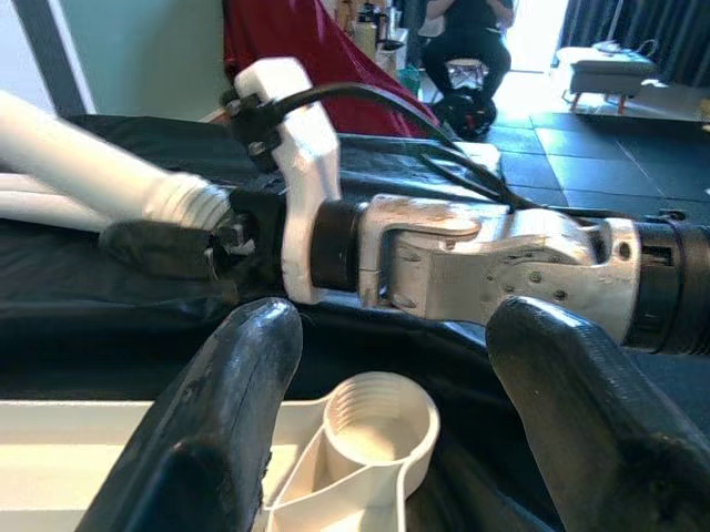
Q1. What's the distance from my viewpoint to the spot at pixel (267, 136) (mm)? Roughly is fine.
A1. It's 210 millimeters away.

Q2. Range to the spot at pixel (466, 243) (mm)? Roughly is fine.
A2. 204 millimeters from the camera.

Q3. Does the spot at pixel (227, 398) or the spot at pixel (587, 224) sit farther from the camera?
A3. The spot at pixel (587, 224) is the more distant one.

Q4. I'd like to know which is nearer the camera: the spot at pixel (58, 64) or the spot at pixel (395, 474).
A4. Looks like the spot at pixel (395, 474).

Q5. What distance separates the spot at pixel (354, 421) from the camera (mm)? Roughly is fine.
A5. The camera is 262 millimeters from the spot at pixel (354, 421).

